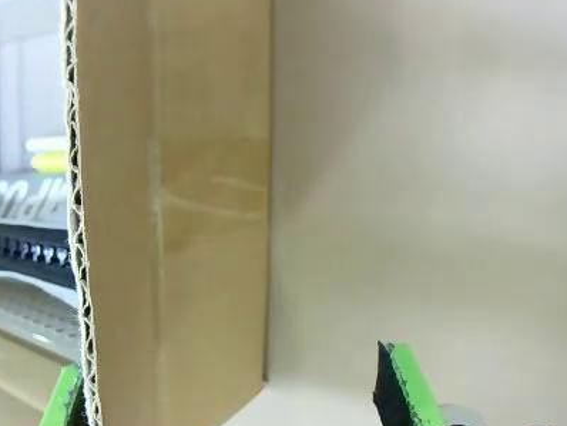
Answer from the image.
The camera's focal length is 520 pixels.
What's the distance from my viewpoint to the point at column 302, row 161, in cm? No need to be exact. 28 centimetres
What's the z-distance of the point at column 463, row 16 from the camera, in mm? 228 millimetres
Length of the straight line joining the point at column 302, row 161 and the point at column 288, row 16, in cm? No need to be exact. 8 centimetres
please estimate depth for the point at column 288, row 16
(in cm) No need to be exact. 27 centimetres
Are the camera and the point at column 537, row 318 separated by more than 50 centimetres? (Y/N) N
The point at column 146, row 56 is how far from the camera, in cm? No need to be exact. 17 centimetres
